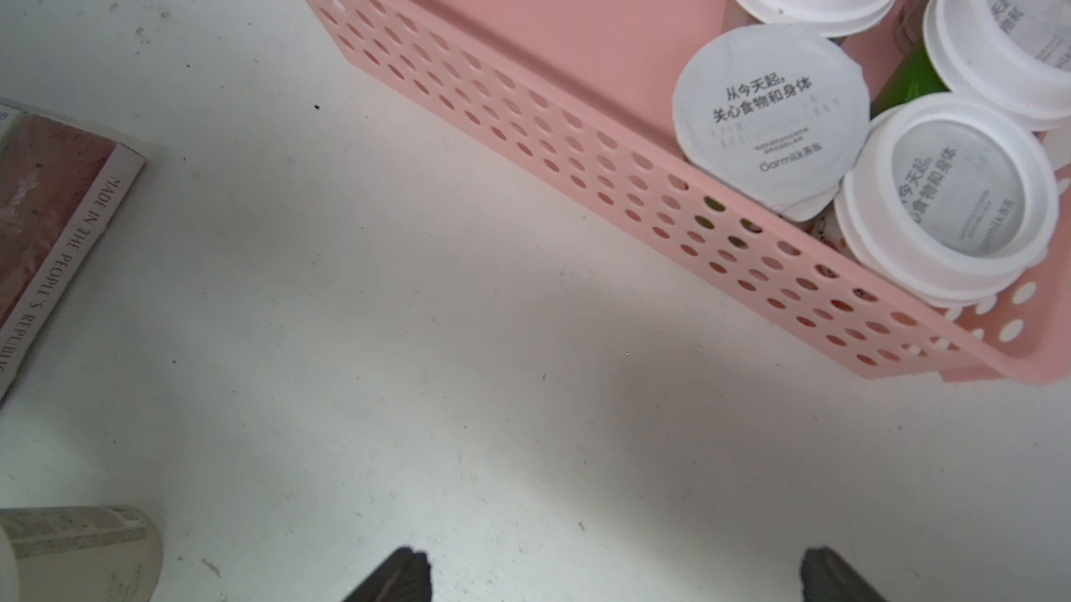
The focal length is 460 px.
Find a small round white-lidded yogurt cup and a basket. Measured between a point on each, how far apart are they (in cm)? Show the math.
Small round white-lidded yogurt cup: pixel (771, 94), depth ~ 17.6 cm
Basket: pixel (534, 17), depth ~ 25.9 cm
Offset across the image ~ 12.9 cm
Depth offset = 25.9 - 17.6 = 8.3 cm
Total distance = sqrt(offset across the image**2 + depth offset**2) = sqrt(12.9**2 + 8.3**2) = 15.3 cm
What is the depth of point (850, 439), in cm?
21.3
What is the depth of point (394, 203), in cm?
23.0
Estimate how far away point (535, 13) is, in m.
0.26
